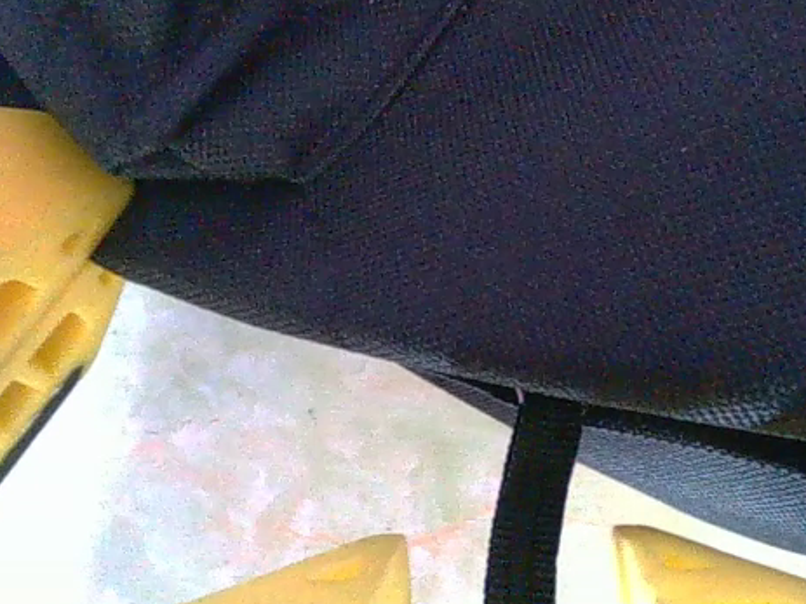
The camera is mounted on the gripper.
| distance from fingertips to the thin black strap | 2 cm |
